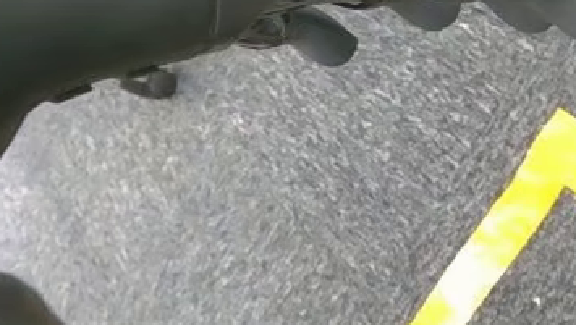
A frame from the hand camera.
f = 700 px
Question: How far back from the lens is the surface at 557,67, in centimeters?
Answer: 66.0

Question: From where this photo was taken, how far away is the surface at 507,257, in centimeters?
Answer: 66.2

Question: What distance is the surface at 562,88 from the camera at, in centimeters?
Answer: 65.0

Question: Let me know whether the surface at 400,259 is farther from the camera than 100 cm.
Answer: No.

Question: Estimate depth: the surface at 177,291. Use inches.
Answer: 45.1

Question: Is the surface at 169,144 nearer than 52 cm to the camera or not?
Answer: No.

